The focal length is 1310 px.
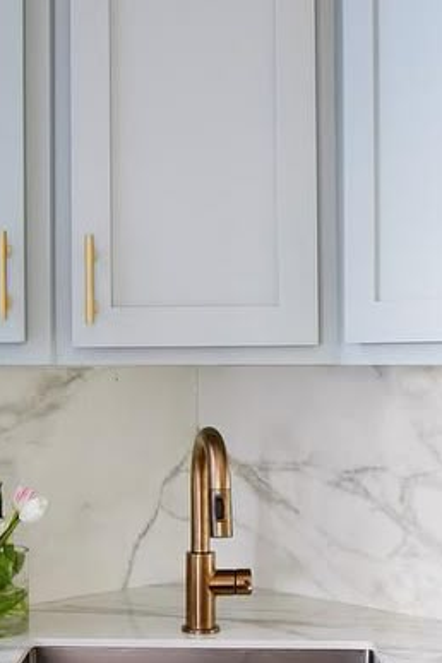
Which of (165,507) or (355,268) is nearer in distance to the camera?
(355,268)

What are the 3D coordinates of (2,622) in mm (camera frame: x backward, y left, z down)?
(-2004, 335, 447)

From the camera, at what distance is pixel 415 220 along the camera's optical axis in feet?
5.90

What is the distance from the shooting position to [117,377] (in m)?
2.40

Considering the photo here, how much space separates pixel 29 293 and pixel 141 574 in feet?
2.55

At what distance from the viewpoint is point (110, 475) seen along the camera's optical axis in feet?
7.84

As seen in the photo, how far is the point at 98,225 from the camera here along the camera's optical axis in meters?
1.85

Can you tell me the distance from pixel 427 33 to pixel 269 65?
0.76 ft

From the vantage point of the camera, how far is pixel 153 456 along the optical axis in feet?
8.04

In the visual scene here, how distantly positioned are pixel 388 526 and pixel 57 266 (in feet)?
2.49

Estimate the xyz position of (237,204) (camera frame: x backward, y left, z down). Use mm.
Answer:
(-1872, -23, -180)

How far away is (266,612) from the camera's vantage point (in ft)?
7.25

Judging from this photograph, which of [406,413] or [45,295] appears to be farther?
[406,413]

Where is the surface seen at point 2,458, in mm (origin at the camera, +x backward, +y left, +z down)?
(-2235, 374, 217)

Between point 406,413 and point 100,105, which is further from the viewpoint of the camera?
point 406,413

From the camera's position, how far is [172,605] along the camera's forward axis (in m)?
2.27

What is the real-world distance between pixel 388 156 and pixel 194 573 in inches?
27.8

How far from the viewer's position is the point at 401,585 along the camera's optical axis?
2210mm

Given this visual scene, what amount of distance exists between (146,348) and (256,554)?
2.25ft

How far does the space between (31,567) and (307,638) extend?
53cm

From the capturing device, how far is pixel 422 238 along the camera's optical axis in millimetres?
1789
